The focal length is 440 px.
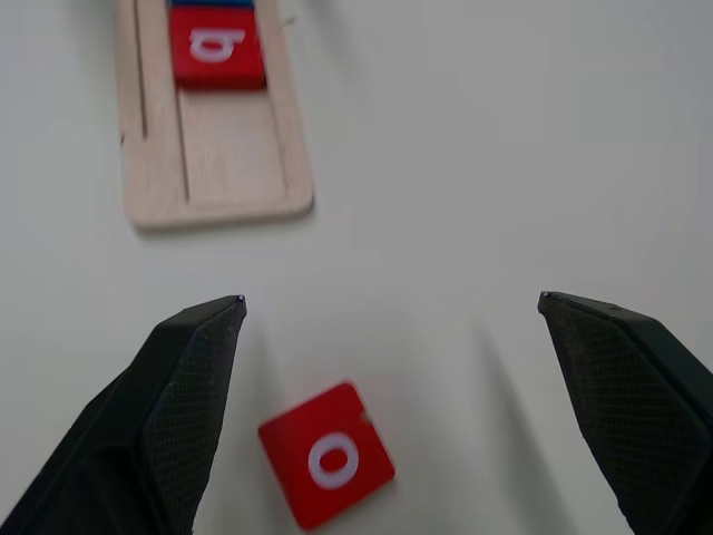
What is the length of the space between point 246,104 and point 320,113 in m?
0.031

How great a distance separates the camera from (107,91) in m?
0.160

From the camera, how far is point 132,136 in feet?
0.487

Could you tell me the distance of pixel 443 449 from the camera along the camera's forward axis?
0.485ft

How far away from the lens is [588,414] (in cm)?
8.4

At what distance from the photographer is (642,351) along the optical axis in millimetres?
69

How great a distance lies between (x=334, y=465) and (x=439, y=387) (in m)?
0.049

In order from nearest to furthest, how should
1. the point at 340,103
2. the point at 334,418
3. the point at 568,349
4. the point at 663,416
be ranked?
the point at 663,416 < the point at 568,349 < the point at 334,418 < the point at 340,103

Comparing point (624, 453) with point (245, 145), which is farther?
point (245, 145)

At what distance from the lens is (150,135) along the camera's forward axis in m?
0.150

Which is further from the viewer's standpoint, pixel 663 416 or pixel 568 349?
pixel 568 349

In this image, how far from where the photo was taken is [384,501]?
136 millimetres

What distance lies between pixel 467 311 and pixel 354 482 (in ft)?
0.243

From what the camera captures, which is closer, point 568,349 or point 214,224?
point 568,349

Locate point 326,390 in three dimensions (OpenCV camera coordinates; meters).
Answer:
(-0.007, 0.037, 0.133)

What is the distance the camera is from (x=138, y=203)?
14.3 centimetres

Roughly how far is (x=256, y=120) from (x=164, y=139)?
34mm

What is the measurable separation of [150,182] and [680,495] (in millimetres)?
153

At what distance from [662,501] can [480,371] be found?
96 millimetres

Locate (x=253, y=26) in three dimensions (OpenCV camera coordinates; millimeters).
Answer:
(-38, -93, 168)

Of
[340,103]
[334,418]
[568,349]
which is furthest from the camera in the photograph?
[340,103]

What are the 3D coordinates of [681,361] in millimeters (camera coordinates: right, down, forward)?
(50, 14, 66)

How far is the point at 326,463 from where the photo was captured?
0.125 meters
